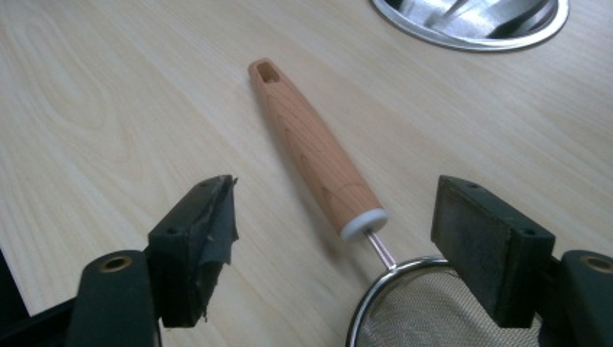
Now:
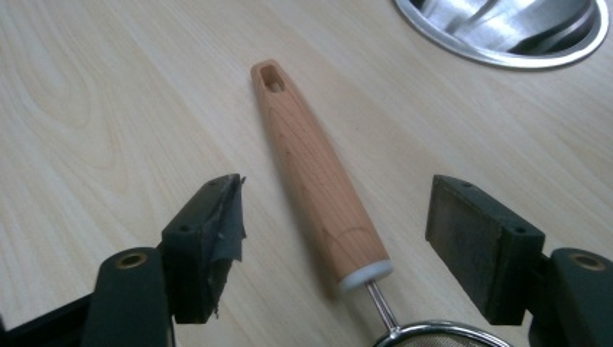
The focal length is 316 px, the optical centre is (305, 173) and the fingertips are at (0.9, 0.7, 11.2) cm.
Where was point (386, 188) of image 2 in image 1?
[378, 160]
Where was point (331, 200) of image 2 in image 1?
[327, 163]
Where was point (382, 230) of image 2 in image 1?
[376, 191]
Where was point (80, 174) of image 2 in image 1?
[99, 167]
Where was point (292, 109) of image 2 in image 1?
[288, 94]
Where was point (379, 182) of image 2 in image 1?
[371, 156]
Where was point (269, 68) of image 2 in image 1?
[264, 65]
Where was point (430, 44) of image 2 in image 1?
[408, 36]
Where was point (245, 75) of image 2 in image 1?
[242, 75]
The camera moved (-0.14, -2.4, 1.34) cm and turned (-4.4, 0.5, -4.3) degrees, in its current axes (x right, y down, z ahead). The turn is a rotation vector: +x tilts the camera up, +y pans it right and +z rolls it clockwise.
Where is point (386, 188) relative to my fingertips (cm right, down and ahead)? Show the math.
Same point in image 1: (378, 160)
Lens distortion: small
Corrected for the turn = (378, 160) rotated by (4.4, -0.5, 4.3) degrees = (377, 141)
Parallax in y = 141 − 188 = -47 px
Pixels from centre = 141 − 173 = -32 px
Depth = (focal length × move down − pixels from centre × move ahead) / parallax = (316 × (-2.4) − (-32) × 1.34) / (-47) = (-758.4 − (-42.88)) / (-47) = -715.52 / (-47) = 15.2 cm
Right of the camera = (x − centre x) × depth / focal length = (386 − 305) × 15.2 / 316 = 3.9 cm
Down from the camera = (y − centre y) × depth / focal length = (188 − 173) × 15.2 / 316 = 0.7 cm
Offset = (right, down, depth) − fingertips = (3.9, 0.7, 15.2) − (0.9, 0.7, 11.2) = (3.0, 0.0, 4.0) cm
Is that point where the fingertips would close? no
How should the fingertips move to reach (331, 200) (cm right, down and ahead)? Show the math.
Same point in image 1: (327, 163)
Lens distortion: small
Corrected for the turn = (327, 163) rotated by (4.4, -0.5, 4.3) degrees = (326, 140)
Parallax in y = 140 − 200 = -60 px
Pixels from centre = 140 − 173 = -33 px
Depth = (focal length × move down − pixels from centre × move ahead) / parallax = (316 × (-2.4) − (-33) × 1.34) / (-60) = (-758.4 − (-44.22)) / (-60) = -714.18 / (-60) = 11.9 cm
Right of the camera = (x − centre x) × depth / focal length = (331 − 305) × 11.9 / 316 = 1.0 cm
Down from the camera = (y − centre y) × depth / focal length = (200 − 173) × 11.9 / 316 = 1.0 cm
Offset = (right, down, depth) − fingertips = (1.0, 1.0, 11.9) − (0.9, 0.7, 11.2) = (0.1, 0.3, 0.7) cm
Is that point where the fingertips would close? maybe
